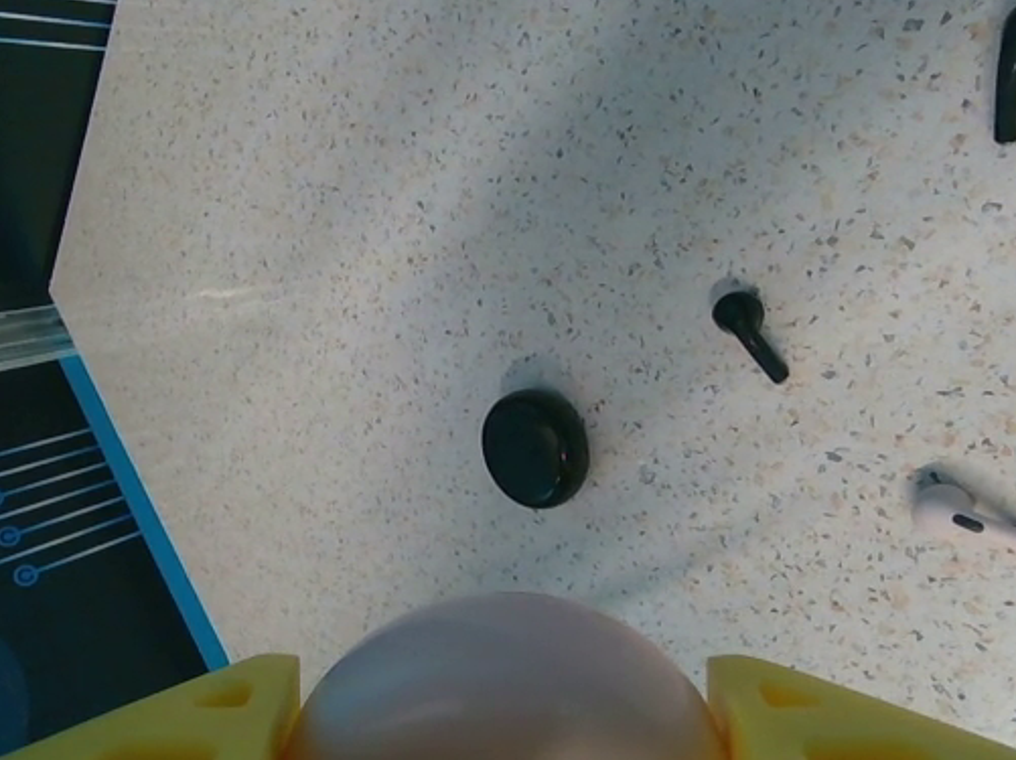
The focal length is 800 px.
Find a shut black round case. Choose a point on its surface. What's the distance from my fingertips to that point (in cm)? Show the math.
Where the fingertips would meet: at (509, 702), depth ~ 9.3 cm
Shut black round case: at (536, 446), depth ~ 31.2 cm
Ahead = object depth - fingertip depth = 31.2 - 9.3 = 21.9 cm
Right of the fingertips ~ 1.4 cm
Down from the fingertips ~ -1.9 cm
Distance = sqrt(ahead**2 + right**2 + down**2) = sqrt(21.9**2 + 1.4**2 + (-1.9)**2) = 22.0 cm
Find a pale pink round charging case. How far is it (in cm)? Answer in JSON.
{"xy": [508, 754], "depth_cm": 7.2}
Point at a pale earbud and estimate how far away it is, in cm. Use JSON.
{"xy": [974, 513], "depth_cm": 21.6}
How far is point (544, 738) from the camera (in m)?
0.072
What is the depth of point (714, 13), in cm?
24.1
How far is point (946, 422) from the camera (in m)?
0.225
